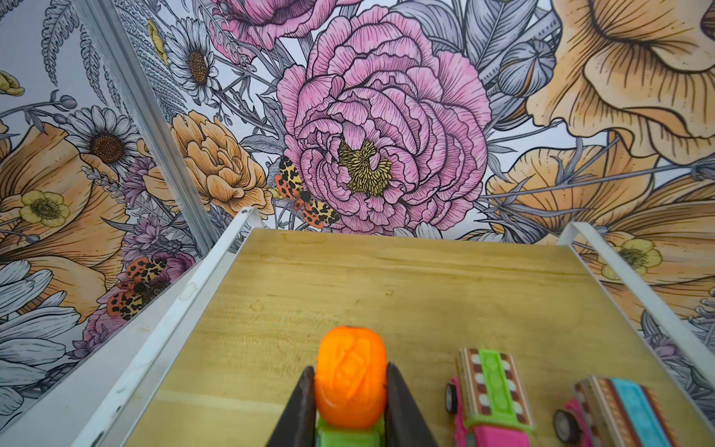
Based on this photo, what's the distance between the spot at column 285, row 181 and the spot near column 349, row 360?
46.8cm.

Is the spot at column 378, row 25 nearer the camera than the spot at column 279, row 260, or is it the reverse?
The spot at column 279, row 260.

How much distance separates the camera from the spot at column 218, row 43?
39.9cm.

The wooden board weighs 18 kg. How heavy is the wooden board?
The wooden board weighs 18 kg.

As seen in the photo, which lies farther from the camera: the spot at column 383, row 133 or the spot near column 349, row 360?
The spot at column 383, row 133.

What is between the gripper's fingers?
A bright orange, rounded object with green beneath it is between the gripper's fingers.

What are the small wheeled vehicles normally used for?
They are normally used as toys to play with.

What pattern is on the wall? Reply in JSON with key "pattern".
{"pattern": "floral"}

